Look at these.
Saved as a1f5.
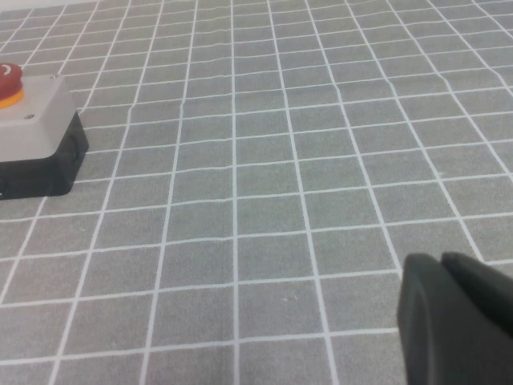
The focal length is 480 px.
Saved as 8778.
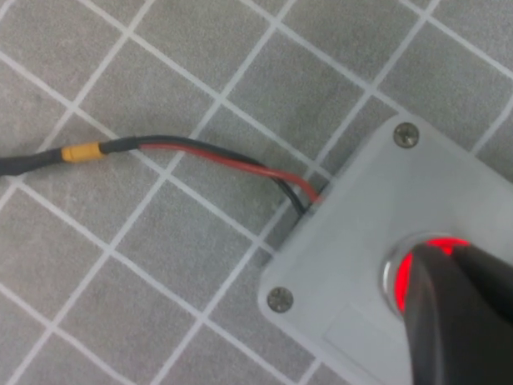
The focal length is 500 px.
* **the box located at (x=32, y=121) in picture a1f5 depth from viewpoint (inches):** 12.9
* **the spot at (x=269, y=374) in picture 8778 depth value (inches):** 8.4
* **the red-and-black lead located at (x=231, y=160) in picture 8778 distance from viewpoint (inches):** 8.4
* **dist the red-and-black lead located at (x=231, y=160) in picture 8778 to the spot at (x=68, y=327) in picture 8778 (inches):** 3.9
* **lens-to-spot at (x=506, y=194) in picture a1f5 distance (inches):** 12.6
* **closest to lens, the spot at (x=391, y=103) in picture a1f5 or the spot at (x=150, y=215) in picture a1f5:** spot at (x=150, y=215) in picture a1f5
